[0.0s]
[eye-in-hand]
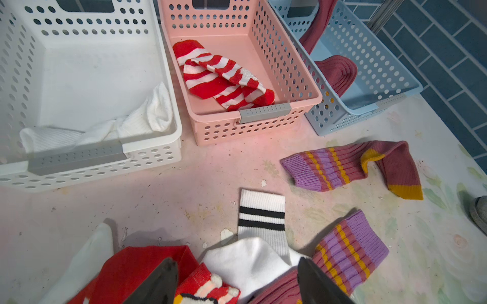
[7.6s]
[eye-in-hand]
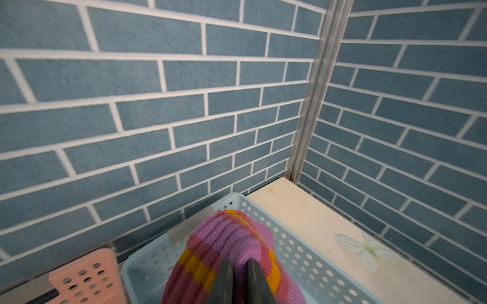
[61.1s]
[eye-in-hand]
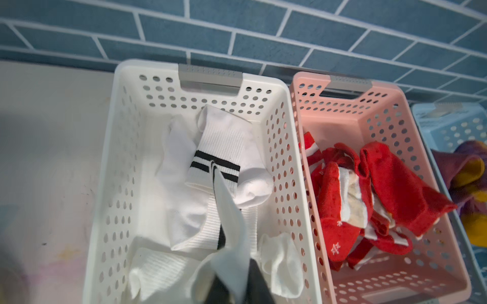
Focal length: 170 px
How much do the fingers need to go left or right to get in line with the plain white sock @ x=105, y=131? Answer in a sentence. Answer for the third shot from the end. I'd say 7.4 in left.
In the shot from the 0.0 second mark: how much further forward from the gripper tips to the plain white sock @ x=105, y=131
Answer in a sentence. It's 6.8 in.
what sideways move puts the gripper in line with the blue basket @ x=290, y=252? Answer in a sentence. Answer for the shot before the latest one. It's 3.3 in right.
